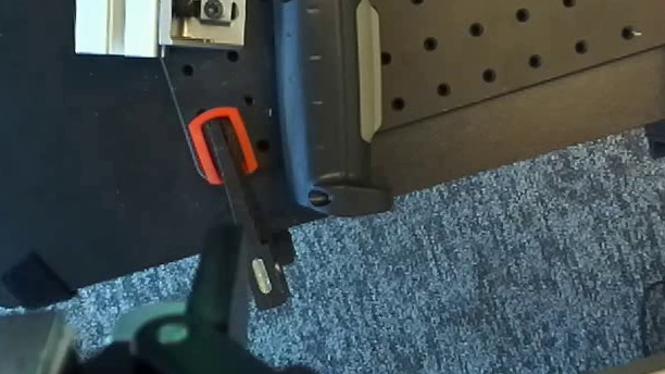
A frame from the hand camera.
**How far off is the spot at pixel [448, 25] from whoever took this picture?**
~43.4 centimetres

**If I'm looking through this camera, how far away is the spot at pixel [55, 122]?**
~44.1 centimetres

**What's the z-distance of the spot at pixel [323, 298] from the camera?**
~125.9 centimetres

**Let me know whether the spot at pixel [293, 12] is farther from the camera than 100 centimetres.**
no

